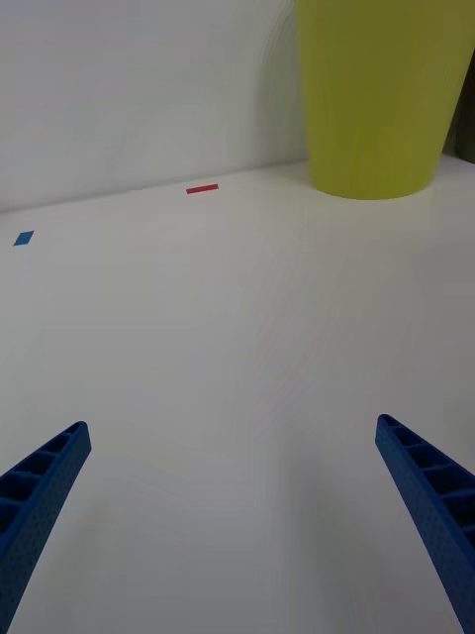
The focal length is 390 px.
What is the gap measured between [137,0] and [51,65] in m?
0.127

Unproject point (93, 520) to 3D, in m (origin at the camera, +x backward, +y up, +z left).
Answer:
(-0.203, -0.106, 0.075)

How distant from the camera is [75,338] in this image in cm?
32.2

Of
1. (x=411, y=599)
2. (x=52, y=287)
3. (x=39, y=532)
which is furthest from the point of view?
(x=52, y=287)

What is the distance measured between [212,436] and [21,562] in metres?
0.143

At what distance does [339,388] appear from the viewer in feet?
0.833

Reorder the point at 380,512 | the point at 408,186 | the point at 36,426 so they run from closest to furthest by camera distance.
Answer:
the point at 380,512, the point at 36,426, the point at 408,186

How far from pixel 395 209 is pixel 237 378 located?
0.298m

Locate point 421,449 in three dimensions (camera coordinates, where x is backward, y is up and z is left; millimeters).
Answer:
(-130, -44, -62)

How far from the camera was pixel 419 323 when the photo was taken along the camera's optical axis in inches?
11.48

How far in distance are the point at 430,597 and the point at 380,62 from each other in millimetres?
409

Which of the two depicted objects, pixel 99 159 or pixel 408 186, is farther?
pixel 99 159

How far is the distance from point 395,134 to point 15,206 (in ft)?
1.725

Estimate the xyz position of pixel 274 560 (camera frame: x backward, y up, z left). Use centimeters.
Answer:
(-18.1, -11.3, -1.8)

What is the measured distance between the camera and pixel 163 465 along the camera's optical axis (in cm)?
22.4

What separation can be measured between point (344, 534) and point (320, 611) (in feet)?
0.114

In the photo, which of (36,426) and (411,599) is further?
(36,426)

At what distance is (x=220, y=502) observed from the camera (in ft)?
0.671

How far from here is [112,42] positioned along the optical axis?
18.23 inches

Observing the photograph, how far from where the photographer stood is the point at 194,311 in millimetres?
333

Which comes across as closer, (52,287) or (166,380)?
(166,380)

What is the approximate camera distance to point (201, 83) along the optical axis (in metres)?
0.506

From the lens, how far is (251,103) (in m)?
0.536
